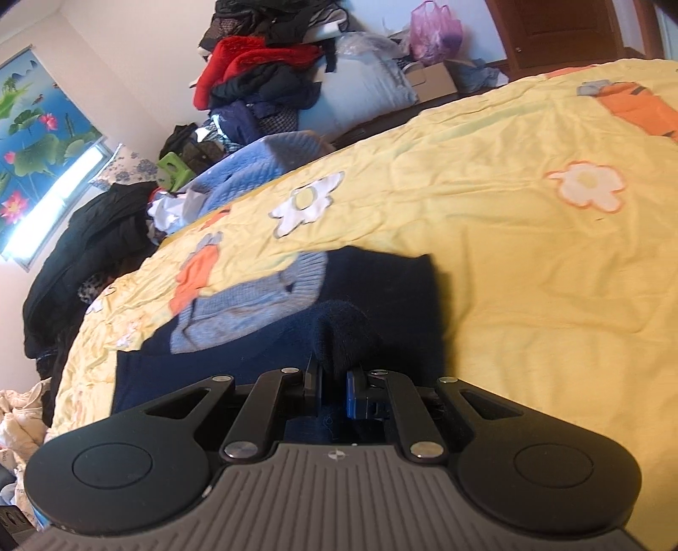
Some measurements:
lens-to-surface at <398, 98> distance: 127.8 cm
lens-to-surface at <90, 267> distance: 63.4 cm
lens-to-surface at <426, 304> distance: 18.5 cm
lens-to-surface at <282, 337> distance: 23.1 cm
lens-to-surface at <405, 48> distance: 126.5 cm
lens-to-surface at <93, 362> distance: 44.6 cm
spatial distance the surface at <426, 304> to the surface at <398, 98>: 142.3 cm
